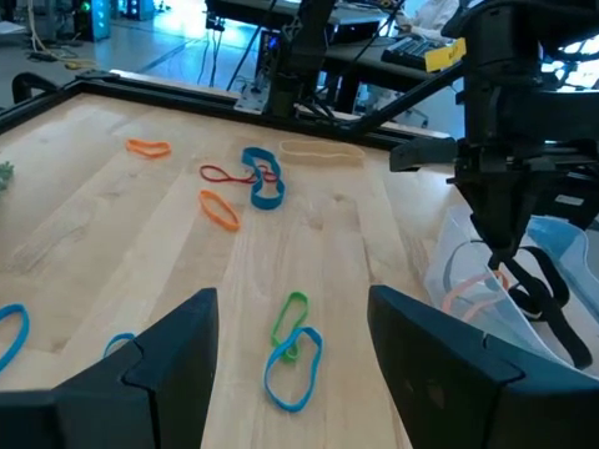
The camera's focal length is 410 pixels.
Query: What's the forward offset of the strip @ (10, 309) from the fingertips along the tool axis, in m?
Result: about 0.159 metres
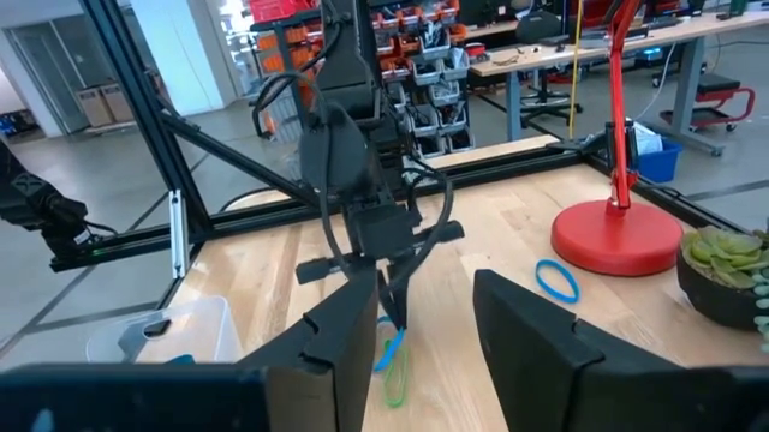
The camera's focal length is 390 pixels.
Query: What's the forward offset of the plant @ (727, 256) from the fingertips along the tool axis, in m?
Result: about 0.207 metres
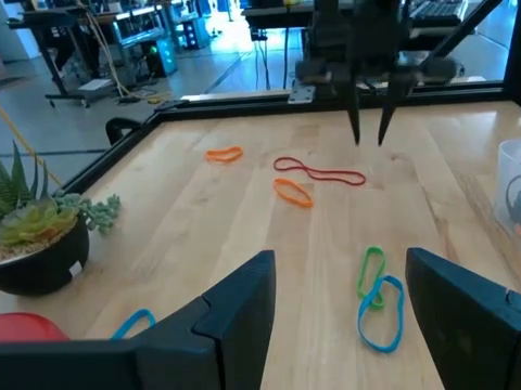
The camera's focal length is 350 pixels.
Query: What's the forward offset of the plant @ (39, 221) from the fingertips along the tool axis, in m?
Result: about 0.195 metres
